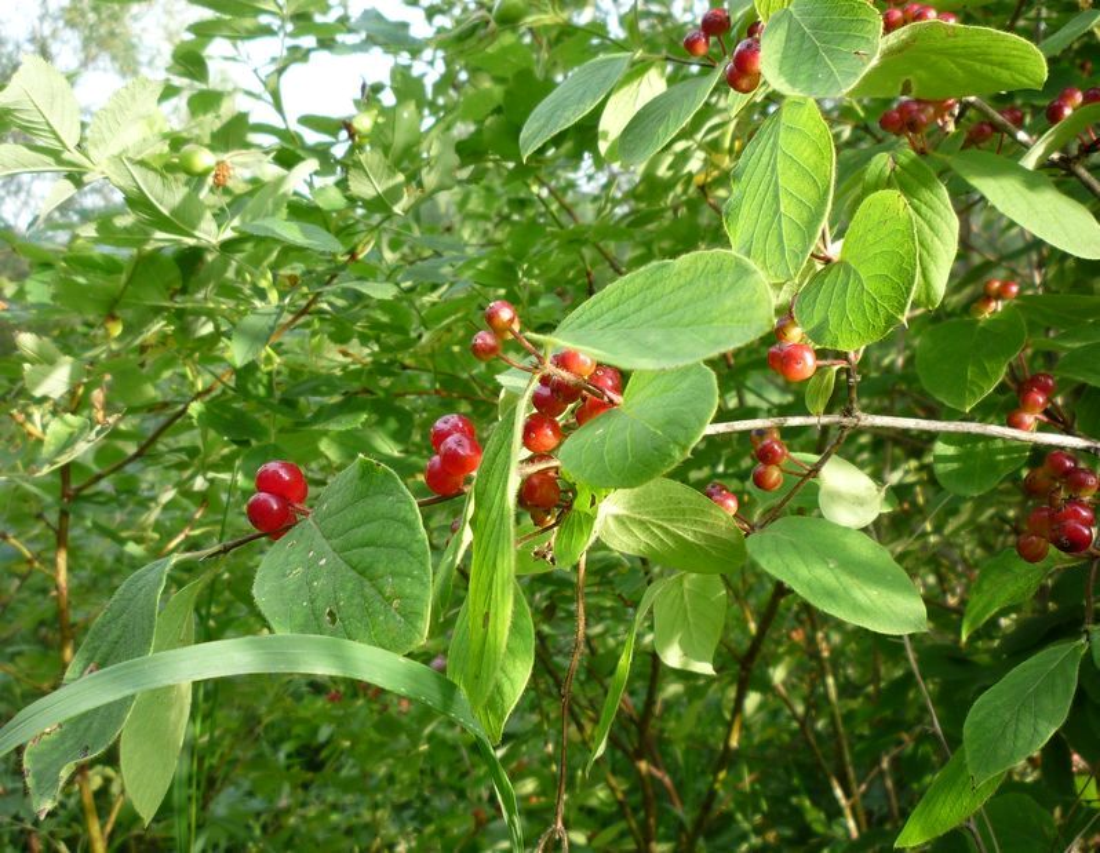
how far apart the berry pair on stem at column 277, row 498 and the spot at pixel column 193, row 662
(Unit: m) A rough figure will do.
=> Approximately 0.04 meters
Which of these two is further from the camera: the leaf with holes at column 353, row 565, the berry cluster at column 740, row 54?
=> The berry cluster
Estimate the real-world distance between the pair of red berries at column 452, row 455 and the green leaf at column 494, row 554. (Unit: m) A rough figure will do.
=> Approximately 0.05 meters
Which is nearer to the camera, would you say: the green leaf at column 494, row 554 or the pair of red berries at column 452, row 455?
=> The green leaf
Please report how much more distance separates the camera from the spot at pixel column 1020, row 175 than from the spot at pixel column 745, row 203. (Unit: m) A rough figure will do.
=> Approximately 0.06 meters
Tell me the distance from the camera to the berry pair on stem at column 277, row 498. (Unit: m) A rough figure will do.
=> Approximately 0.25 meters
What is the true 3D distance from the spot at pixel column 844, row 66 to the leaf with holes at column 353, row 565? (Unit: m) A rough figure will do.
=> Approximately 0.11 meters
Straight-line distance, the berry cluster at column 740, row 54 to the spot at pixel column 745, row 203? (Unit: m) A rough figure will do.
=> Approximately 0.05 meters
